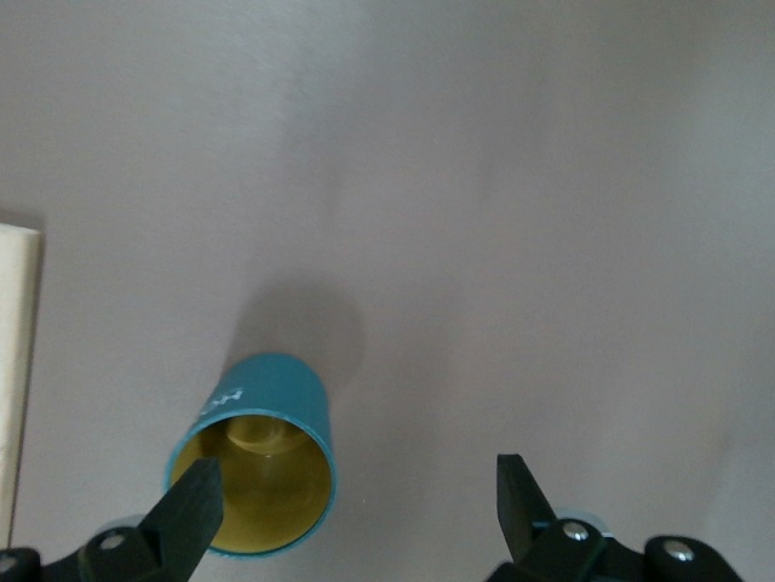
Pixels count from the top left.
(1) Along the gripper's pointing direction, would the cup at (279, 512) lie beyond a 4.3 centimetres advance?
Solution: Yes.
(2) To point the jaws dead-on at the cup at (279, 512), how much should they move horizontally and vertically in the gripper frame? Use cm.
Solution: The in-plane displacement from the gripper axis to the cup at (279, 512) amounts to 5.0 centimetres to the left and 7.2 centimetres down.
